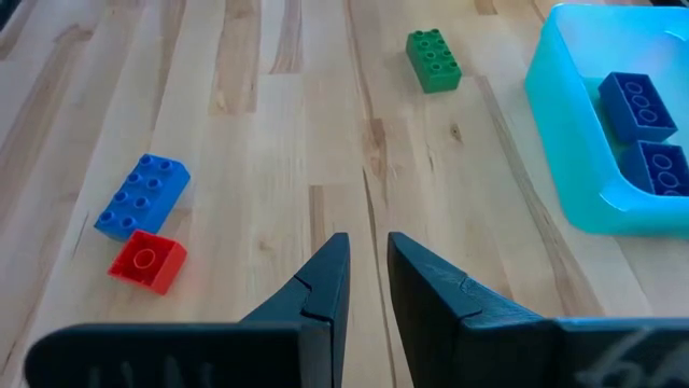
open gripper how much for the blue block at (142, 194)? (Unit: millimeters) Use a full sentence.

The real width of the blue block at (142, 194) is roughly 37 mm.

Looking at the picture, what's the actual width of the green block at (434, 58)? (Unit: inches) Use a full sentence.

The real width of the green block at (434, 58) is roughly 1.4 in.

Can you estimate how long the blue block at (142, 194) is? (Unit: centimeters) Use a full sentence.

Based on the photo, the length of the blue block at (142, 194) is estimated at 6.4 cm.

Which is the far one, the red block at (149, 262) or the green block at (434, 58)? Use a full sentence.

Between the green block at (434, 58) and the red block at (149, 262), the one that lies farther from the camera is the green block.

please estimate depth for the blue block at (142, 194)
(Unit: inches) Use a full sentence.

The distance from the camera to the blue block at (142, 194) is 9.6 in.

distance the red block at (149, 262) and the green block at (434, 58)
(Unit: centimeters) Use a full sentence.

The Euclidean distance from the red block at (149, 262) to the green block at (434, 58) measures 28.1 cm.

